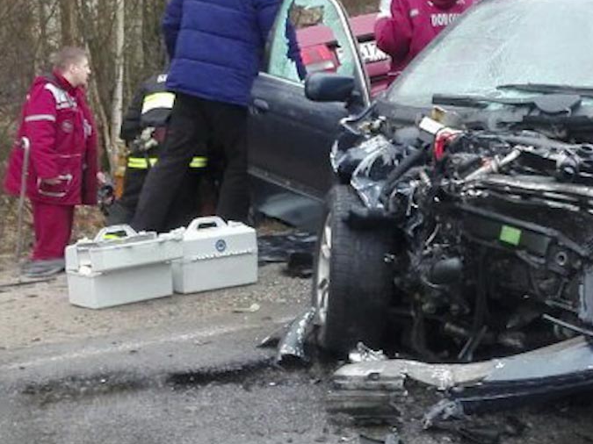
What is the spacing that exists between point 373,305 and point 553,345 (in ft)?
2.62

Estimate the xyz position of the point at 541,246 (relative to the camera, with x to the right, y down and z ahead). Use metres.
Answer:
(0.87, 0.09, 4.99)

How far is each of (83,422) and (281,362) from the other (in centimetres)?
94

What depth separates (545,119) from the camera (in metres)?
5.52

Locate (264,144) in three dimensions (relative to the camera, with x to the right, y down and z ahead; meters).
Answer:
(-0.17, -0.43, 7.89)

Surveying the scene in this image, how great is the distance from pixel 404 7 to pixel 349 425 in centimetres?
358

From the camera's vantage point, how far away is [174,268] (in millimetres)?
7120

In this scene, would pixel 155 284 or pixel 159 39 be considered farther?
pixel 159 39

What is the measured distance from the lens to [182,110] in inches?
313

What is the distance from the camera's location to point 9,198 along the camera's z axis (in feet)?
39.6

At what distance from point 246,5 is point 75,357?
2.54 metres

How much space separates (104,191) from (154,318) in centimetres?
307

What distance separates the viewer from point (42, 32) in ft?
35.9

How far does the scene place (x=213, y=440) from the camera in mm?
5003

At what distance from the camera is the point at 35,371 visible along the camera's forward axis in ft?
19.2

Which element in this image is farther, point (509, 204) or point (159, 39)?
point (159, 39)

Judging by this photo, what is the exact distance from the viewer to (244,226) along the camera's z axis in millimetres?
7326

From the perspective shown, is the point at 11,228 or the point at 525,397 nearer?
the point at 525,397

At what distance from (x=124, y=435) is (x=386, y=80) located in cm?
380

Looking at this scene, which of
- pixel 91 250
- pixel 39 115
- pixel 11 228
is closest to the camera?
pixel 91 250

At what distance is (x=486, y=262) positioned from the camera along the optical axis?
5.24 metres

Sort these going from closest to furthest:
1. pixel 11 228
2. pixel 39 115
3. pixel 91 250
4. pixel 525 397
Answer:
pixel 525 397 → pixel 91 250 → pixel 39 115 → pixel 11 228

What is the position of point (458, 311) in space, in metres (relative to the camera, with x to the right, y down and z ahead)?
(0.62, 0.35, 5.44)
